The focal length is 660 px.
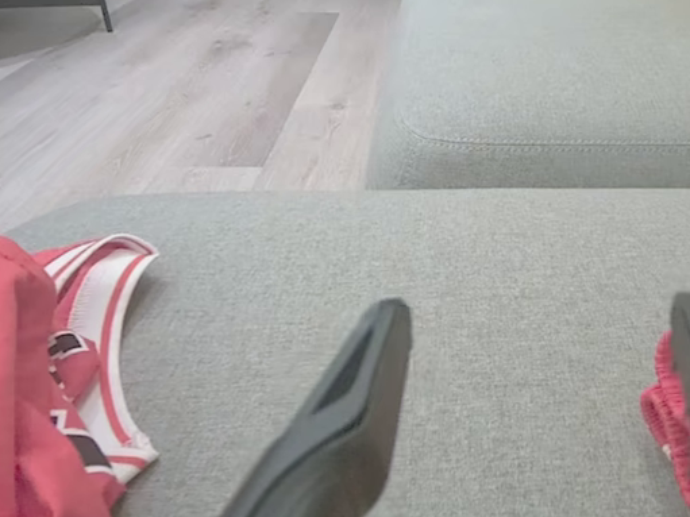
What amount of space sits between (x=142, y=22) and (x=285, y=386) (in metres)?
2.275

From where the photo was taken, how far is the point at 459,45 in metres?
0.773

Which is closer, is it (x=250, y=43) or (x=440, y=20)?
(x=440, y=20)

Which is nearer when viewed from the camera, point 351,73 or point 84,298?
point 84,298

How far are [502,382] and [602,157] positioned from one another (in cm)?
38.8

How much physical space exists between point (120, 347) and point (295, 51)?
1.785m

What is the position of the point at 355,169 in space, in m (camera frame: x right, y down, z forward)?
(0.025, -0.175, 1.341)

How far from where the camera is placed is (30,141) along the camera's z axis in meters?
1.538

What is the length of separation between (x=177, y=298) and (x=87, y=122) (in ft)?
4.496

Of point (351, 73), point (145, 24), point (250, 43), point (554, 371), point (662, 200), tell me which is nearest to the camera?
point (554, 371)

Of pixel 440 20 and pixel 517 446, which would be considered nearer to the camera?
pixel 517 446

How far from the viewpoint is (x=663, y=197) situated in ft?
1.386

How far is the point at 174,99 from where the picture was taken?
5.631 feet

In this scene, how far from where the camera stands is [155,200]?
0.487 m

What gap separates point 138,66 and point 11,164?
59.6 cm

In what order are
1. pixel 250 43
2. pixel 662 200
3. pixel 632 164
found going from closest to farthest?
1. pixel 662 200
2. pixel 632 164
3. pixel 250 43

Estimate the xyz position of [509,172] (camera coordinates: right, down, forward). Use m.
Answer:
(0.151, -0.081, 0.601)

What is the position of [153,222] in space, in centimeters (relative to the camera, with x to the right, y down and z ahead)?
(-11.2, -2.2, 44.7)

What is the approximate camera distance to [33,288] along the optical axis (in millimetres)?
284

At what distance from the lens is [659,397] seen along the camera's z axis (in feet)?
0.716

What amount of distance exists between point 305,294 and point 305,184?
96.7cm

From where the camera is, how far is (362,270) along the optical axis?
1.197 feet

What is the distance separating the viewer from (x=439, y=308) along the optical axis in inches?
12.74
